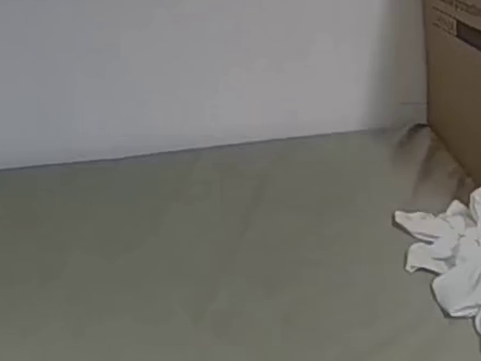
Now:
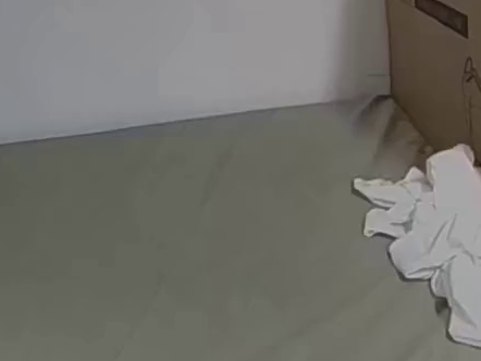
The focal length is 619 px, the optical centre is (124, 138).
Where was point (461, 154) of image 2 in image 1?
out of view
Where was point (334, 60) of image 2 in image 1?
[371, 88]
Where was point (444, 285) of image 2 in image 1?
out of view
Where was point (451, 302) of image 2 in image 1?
out of view
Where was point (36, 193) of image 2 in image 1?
[69, 217]
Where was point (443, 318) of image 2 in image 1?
out of view
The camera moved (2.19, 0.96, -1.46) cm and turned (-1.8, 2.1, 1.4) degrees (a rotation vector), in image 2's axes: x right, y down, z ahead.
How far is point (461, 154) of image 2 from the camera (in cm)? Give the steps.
In image 1: out of view, so can't triangulate
Depth by eye ≈ 64.9 cm
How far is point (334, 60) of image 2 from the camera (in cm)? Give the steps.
In image 1: (371, 88)
Lens distortion: too large to triangulate
Depth by eye ≈ 110.8 cm
